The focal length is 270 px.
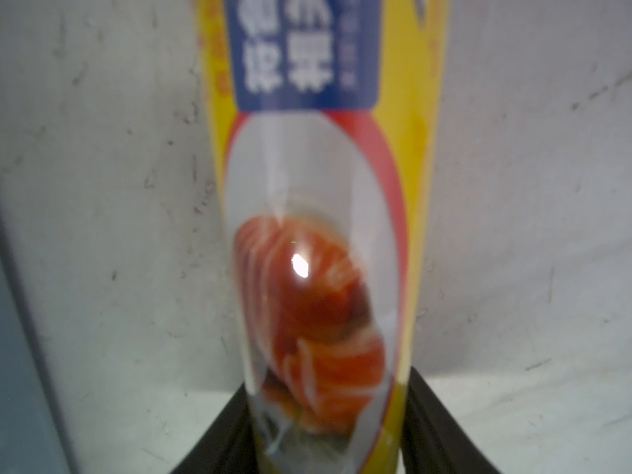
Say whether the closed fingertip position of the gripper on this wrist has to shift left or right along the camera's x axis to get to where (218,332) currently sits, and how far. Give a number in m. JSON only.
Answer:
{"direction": "left", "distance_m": 0.039}

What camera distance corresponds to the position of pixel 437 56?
6.0 cm

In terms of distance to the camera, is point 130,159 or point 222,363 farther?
point 222,363

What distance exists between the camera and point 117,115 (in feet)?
0.23

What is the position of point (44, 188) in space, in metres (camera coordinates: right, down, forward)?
(-0.072, -0.012, 0.075)

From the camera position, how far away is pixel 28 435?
10.2 centimetres

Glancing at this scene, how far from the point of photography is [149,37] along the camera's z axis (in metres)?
0.06

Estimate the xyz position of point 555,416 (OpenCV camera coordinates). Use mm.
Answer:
(102, 71, 108)

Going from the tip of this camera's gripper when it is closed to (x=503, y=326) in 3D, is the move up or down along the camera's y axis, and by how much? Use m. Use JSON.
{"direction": "up", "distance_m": 0.019}

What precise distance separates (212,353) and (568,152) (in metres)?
0.13

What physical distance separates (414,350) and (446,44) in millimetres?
89

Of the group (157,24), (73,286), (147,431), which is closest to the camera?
(157,24)

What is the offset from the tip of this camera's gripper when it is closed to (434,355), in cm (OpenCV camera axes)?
(3.8, -0.8, 0.1)

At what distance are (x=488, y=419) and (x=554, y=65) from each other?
12.1 centimetres

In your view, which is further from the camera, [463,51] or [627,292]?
[627,292]

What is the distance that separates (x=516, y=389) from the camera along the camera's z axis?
10.2 centimetres

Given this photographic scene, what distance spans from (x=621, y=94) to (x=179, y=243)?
0.13 meters

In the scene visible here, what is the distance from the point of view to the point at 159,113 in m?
0.07

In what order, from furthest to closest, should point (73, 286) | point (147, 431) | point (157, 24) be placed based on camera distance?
point (147, 431) → point (73, 286) → point (157, 24)

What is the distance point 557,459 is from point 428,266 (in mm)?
120

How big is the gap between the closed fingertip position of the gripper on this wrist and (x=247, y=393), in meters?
0.04

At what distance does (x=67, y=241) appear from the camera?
8.0 cm

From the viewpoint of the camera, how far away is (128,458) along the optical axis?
10.9cm

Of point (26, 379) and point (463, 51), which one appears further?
point (26, 379)

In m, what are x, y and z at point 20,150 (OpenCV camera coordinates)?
(-0.075, -0.021, 0.072)

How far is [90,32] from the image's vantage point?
6.3cm
